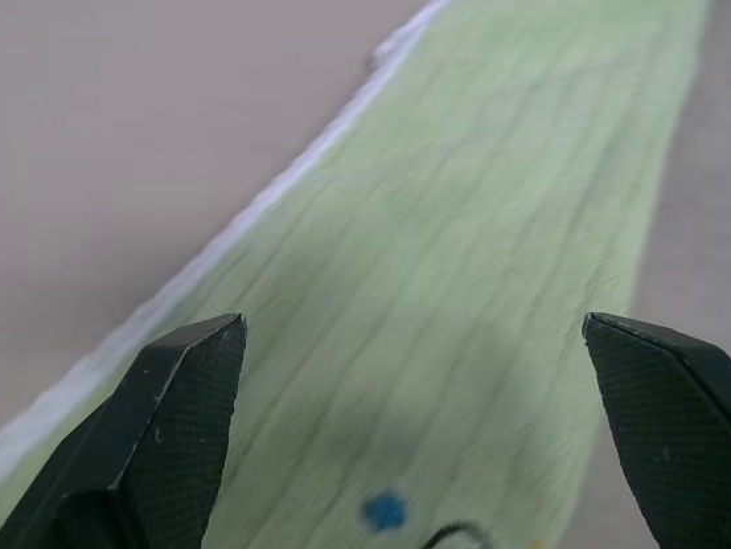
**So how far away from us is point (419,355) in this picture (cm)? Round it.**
About 14 cm.

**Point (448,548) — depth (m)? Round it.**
0.11 m from the camera.

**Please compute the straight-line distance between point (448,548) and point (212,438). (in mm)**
Looks like 62 mm.

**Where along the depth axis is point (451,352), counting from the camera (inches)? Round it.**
Maybe 6 in.

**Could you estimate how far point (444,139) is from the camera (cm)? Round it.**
19 cm.

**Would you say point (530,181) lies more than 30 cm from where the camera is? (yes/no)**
No.

